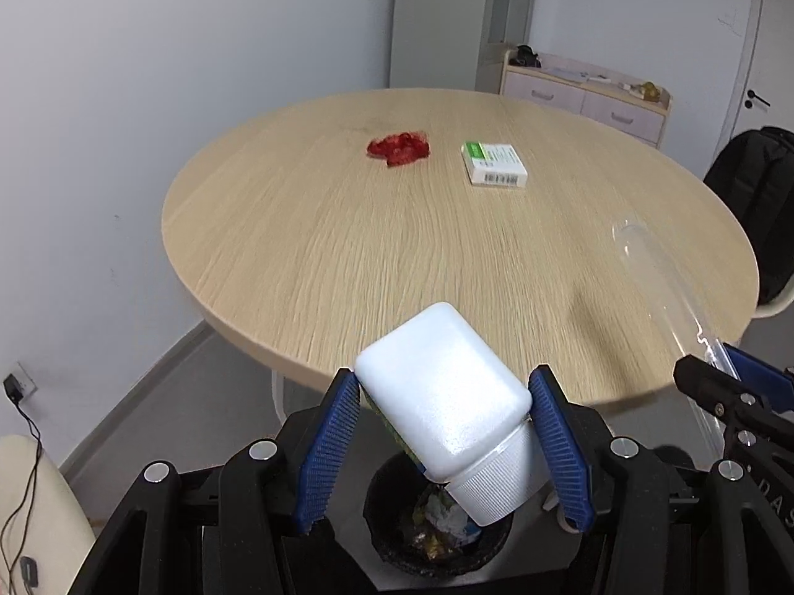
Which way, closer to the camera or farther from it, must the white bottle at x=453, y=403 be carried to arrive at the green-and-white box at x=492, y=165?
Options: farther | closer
farther
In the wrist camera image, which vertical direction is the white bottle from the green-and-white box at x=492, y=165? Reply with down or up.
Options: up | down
down
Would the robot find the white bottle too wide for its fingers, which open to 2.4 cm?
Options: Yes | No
Yes
